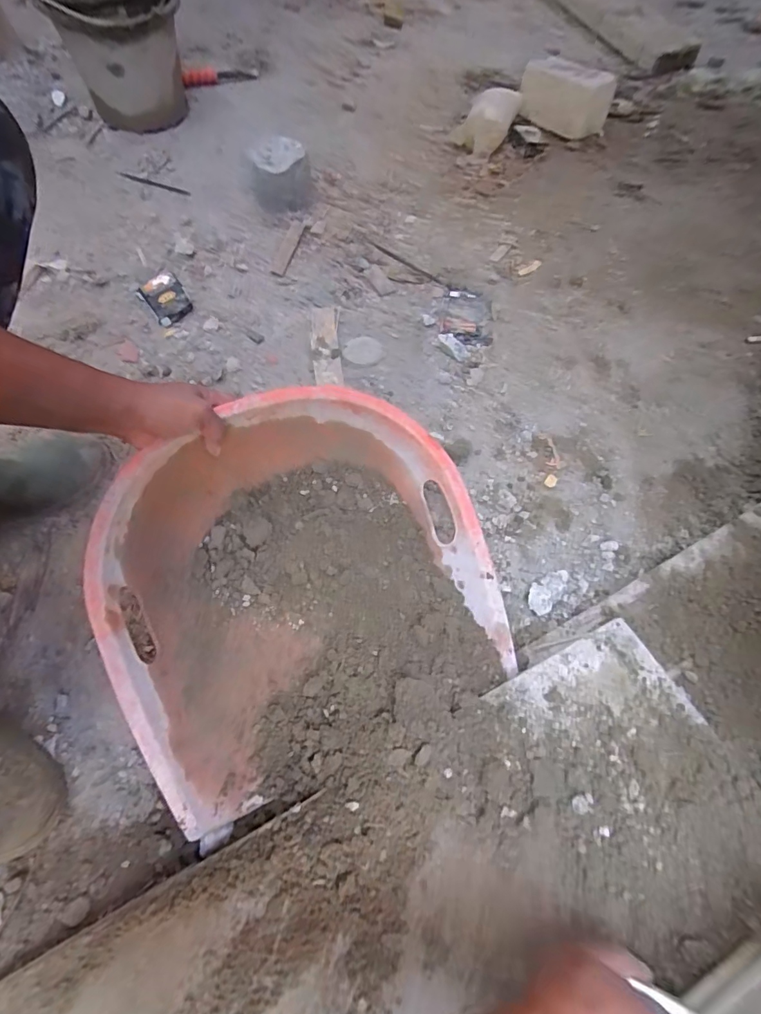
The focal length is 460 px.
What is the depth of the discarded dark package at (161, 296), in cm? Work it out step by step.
Endpoints: (151, 278), (182, 319)
True size: about 9.1 cm
Size in the image = sqrt((182 - 151)^2 + (319 - 278)^2) = 51 px
Depth = focal length * true size / size in the image = 460 * 9.1 / 51 = 82.1 cm
